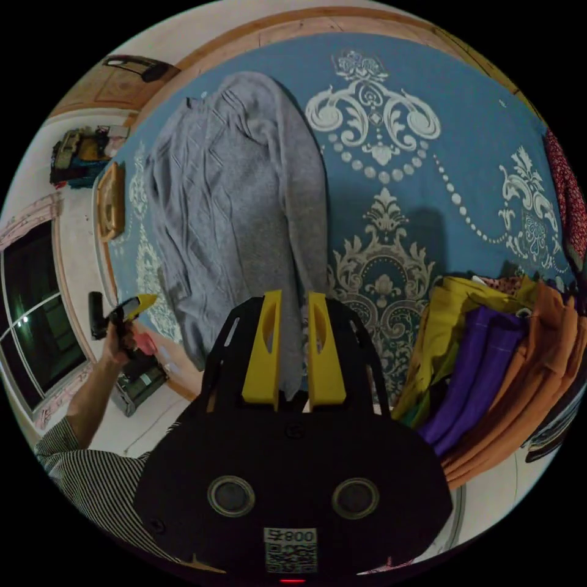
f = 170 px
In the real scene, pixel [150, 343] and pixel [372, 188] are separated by 396.9 cm, point to point.
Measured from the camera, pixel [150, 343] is 265.8 cm away.
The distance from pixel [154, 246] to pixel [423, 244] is 97.0 cm.
